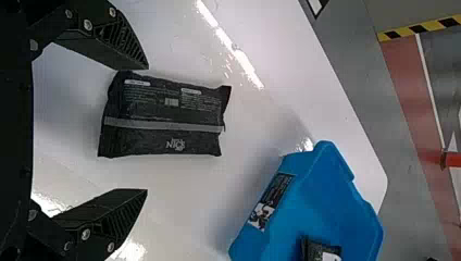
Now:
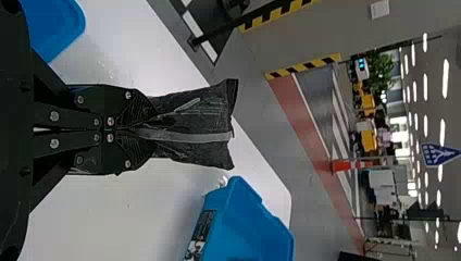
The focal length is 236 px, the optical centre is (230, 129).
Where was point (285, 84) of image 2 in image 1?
[403, 48]
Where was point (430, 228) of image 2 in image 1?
out of view
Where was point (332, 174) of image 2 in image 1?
[441, 169]
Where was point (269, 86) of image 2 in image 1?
[380, 50]
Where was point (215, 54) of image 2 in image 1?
[319, 5]
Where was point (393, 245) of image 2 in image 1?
out of view
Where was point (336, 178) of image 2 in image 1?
[447, 175]
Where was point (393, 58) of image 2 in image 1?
out of view
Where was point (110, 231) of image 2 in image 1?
[173, 170]
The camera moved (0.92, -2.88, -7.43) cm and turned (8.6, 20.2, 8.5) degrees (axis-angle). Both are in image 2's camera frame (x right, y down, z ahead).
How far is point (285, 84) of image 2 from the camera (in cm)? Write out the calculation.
Same point in image 1: (403, 48)
Lens distortion: small
Corrected for the turn = (403, 48) rotated by (-8.6, -20.2, -8.5) degrees = (286, 81)
Disparity in y = 81 − 84 = -3 px, too small to triangulate
Depth ≈ 317.4 cm
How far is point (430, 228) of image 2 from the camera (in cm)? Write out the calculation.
Same point in image 1: out of view, so can't triangulate
Depth ≈ 547.2 cm
